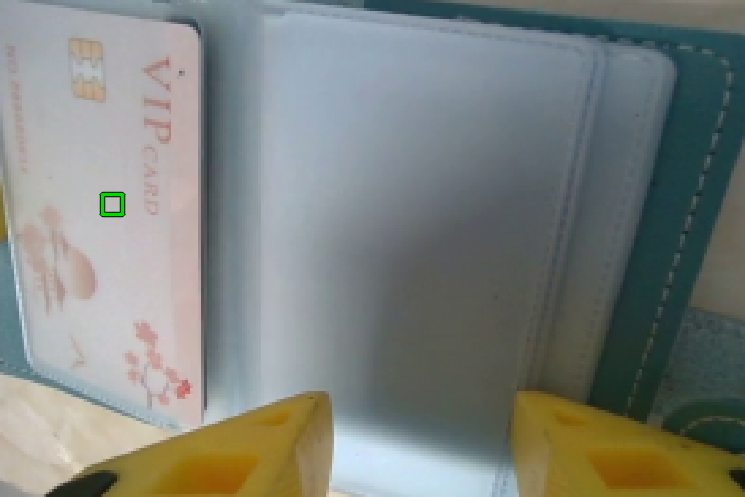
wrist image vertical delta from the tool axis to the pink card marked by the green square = 2.8 centimeters up.
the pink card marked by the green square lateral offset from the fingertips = 6.6 centimeters to the left.
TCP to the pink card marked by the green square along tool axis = 3.2 centimeters.
